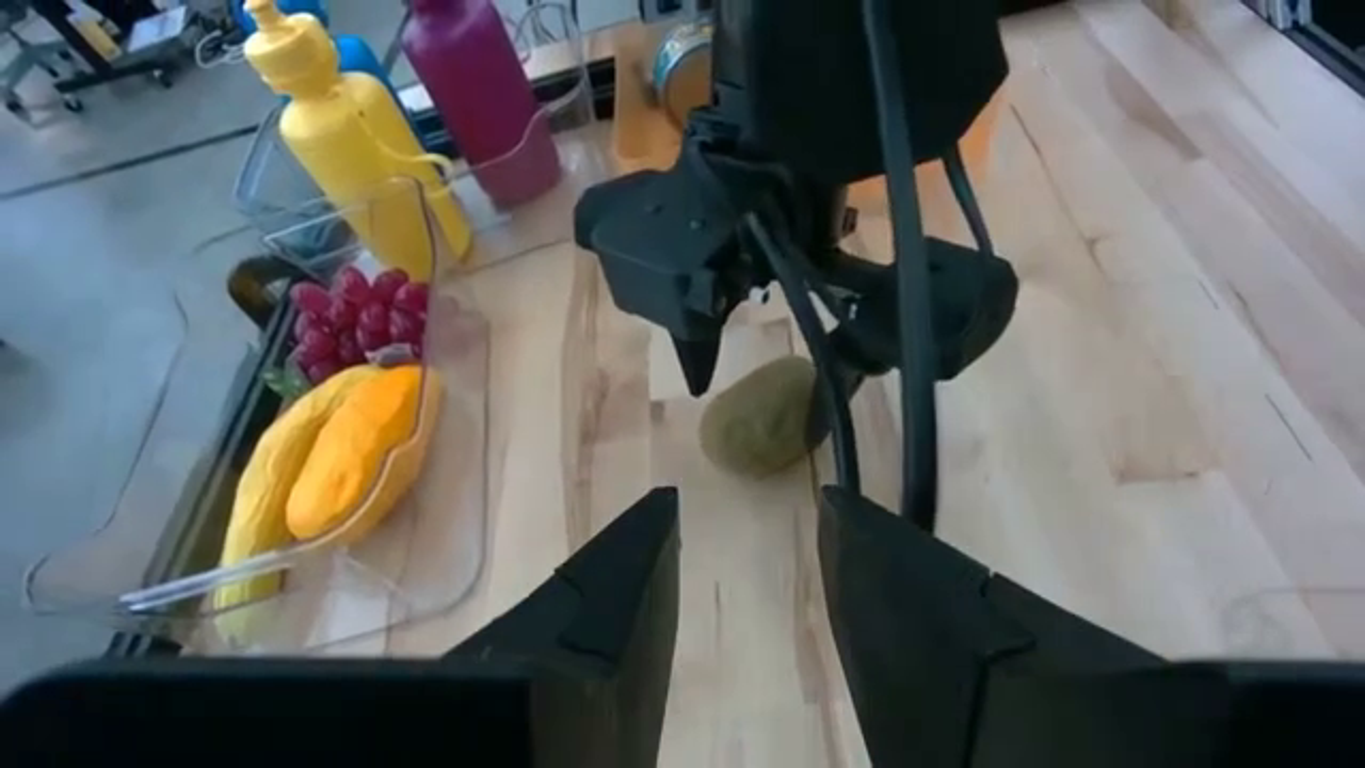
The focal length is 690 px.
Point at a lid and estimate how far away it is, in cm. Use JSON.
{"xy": [291, 52], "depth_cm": 40.2}
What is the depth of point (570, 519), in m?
0.371
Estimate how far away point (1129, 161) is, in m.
0.429
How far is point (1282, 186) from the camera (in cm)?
38.9
